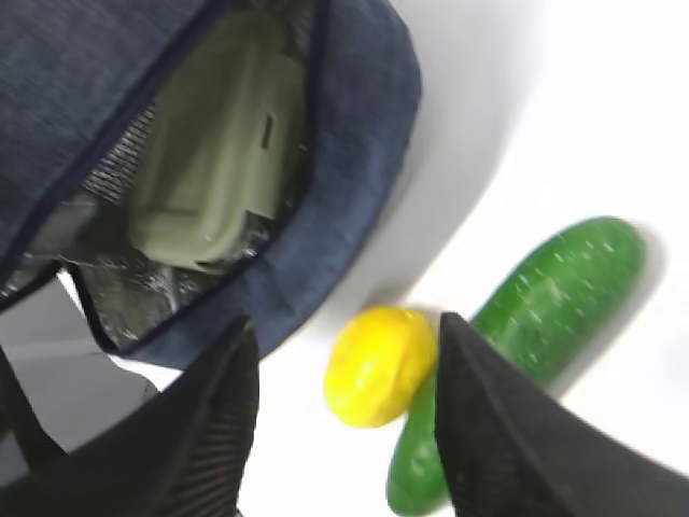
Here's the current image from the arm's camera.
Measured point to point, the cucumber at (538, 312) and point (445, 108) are 5 inches apart.
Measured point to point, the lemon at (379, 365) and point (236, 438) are 6 inches apart.
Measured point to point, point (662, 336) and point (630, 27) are 5 inches apart.
